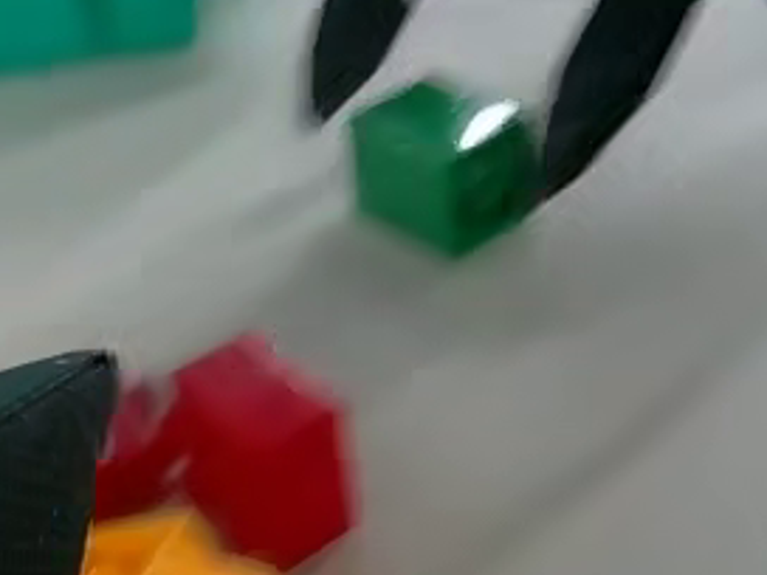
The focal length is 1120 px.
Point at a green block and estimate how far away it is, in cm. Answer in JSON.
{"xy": [446, 162], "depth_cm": 28.7}
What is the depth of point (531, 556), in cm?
21.5
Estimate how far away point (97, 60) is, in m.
0.425
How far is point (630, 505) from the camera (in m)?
0.225
